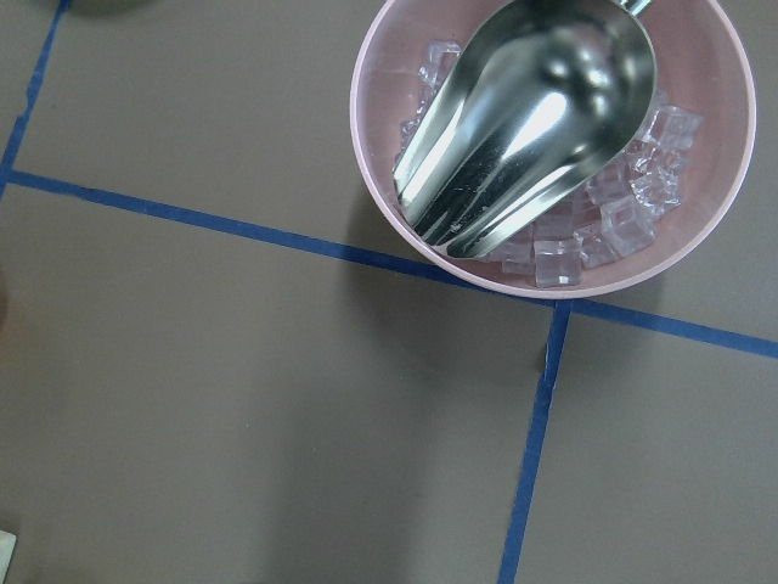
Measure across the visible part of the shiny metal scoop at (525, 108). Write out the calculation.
Actual size ≈ 9.6 cm
Edges: (465, 49), (593, 176)
Size in the image = √((593 − 465)² + (176 − 49)²) = 180 px
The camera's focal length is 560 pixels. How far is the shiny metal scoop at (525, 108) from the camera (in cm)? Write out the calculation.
Depth = focal length × actual size ÷ size in the image = 560 × 9.6 ÷ 180 = 29.9 cm
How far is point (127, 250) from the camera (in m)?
0.386
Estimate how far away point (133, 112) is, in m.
0.402
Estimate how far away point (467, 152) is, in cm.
30.3
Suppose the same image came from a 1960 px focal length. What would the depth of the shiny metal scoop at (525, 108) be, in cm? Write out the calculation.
Depth = focal length × actual size ÷ size in the image = 1960 × 9.6 ÷ 180 = 104.5 cm
